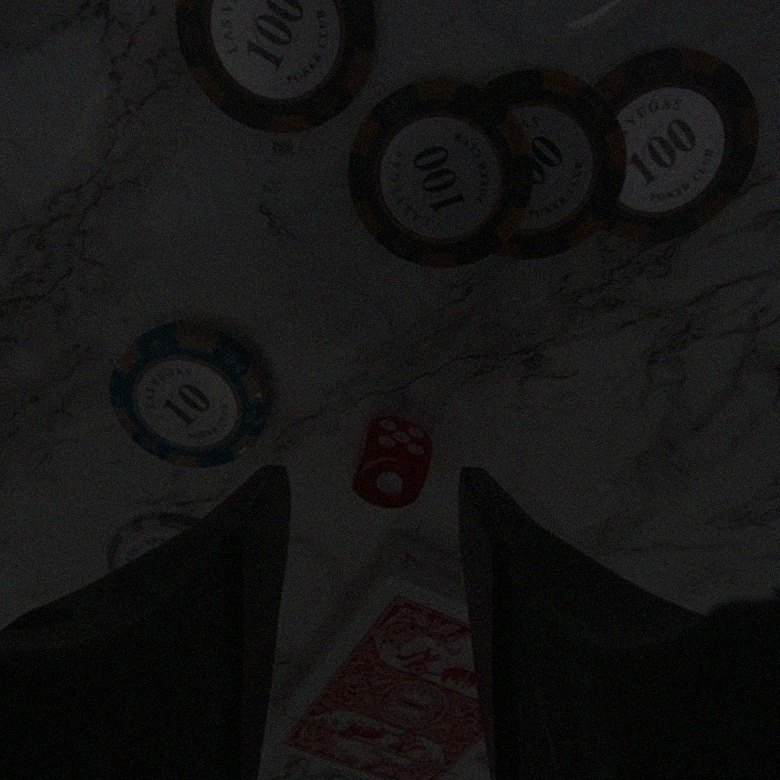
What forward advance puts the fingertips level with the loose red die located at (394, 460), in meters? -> ~0.020 m
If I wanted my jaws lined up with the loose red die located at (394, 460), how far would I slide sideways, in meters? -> Right by 0.003 m
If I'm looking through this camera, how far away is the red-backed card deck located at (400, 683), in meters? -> ~0.215 m
